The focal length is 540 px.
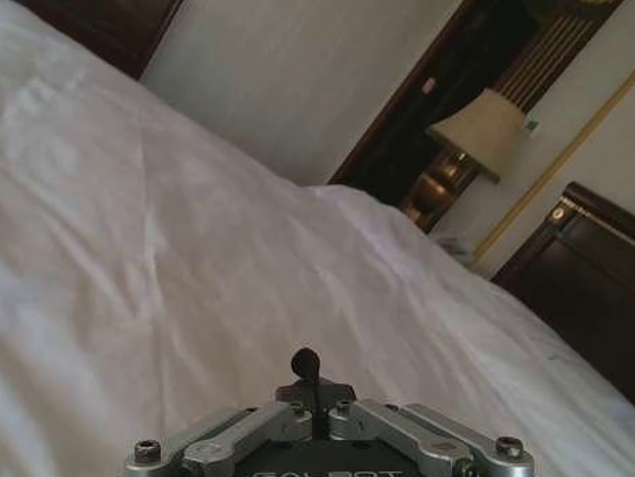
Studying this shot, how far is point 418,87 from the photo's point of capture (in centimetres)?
374.6

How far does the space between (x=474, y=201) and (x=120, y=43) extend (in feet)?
6.338

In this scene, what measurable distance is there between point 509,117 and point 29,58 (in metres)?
2.070

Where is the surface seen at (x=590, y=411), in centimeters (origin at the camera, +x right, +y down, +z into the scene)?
(57.1, 36.4, 115.1)

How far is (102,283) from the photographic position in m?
0.540

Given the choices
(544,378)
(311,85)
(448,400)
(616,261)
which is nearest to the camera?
(448,400)

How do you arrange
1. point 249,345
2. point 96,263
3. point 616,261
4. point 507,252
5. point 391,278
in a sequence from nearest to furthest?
point 96,263, point 249,345, point 391,278, point 616,261, point 507,252

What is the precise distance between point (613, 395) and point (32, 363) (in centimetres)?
183.2

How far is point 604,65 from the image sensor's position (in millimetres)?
2588

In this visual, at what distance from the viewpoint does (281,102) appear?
3.591 metres

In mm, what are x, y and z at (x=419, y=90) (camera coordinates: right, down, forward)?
(683, -993, 3759)

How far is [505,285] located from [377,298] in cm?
148.7

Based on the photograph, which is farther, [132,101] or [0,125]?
[132,101]

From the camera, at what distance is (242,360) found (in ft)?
1.962

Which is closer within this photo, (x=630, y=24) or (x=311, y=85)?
(x=630, y=24)

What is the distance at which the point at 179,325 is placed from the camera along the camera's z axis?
1.811 feet

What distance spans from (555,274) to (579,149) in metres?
0.599

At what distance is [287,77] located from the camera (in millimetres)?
3526

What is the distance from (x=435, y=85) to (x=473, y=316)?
278.6 cm

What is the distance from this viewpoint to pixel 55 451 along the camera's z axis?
1.128 feet

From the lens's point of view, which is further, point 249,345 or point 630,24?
point 630,24

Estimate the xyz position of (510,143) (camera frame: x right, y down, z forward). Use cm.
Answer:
(88.0, -43.1, 257.0)

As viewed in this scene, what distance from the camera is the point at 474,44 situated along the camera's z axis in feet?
12.113
